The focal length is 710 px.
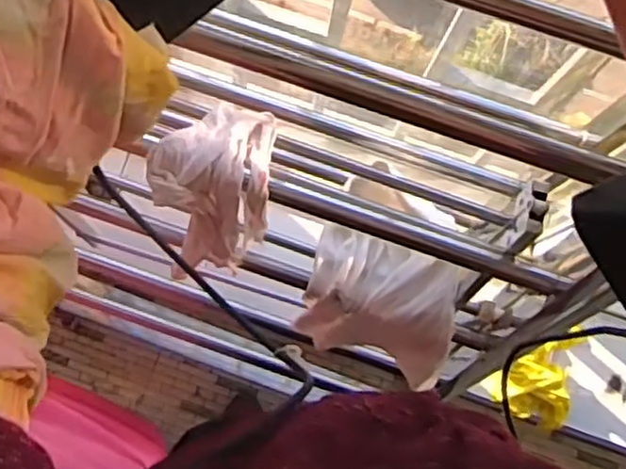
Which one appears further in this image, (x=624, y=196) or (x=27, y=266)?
(x=624, y=196)

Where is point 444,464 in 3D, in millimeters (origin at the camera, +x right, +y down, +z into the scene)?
(57, 100, 311)

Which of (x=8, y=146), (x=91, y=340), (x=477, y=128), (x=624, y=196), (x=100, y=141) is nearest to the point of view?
(x=8, y=146)

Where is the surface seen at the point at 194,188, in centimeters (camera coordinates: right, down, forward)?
(-8.7, -3.4, 51.8)

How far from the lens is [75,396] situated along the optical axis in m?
1.174

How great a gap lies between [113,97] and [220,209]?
0.306 m

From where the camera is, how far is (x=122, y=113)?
0.243 m

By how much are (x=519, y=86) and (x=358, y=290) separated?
44.3 cm

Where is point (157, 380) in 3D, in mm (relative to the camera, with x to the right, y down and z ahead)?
(-286, 271, 1300)

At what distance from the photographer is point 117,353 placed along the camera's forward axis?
1292 millimetres

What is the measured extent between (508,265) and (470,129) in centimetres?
15.0

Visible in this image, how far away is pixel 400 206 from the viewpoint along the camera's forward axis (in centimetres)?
66.6

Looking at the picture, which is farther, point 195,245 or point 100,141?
point 195,245

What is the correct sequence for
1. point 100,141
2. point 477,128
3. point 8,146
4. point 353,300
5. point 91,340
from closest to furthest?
1. point 8,146
2. point 100,141
3. point 477,128
4. point 353,300
5. point 91,340

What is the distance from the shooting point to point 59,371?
124.1 cm

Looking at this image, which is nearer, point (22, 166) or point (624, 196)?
point (22, 166)

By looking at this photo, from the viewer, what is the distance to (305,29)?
3.096 feet

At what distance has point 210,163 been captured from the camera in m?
0.510

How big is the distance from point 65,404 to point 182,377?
265 mm

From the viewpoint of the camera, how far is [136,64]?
22.9 cm

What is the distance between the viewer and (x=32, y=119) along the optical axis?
0.724 ft

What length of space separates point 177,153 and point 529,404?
890mm
